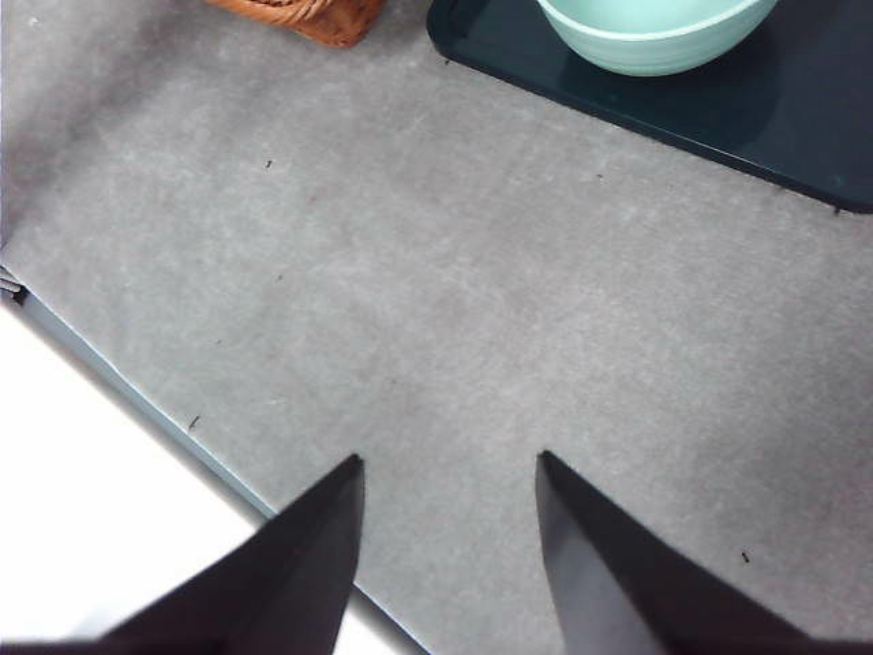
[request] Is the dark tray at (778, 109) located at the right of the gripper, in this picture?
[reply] yes
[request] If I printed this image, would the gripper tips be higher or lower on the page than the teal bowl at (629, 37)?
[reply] lower
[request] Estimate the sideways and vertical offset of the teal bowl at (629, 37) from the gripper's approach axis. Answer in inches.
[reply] right by 2.9; up by 3.6
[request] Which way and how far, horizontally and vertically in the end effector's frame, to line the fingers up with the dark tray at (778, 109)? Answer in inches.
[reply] right by 5.9; up by 2.4
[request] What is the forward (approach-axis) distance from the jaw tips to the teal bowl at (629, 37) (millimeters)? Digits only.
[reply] 177
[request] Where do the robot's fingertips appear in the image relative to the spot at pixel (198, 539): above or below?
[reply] above
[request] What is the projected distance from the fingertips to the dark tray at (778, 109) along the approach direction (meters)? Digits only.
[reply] 0.193
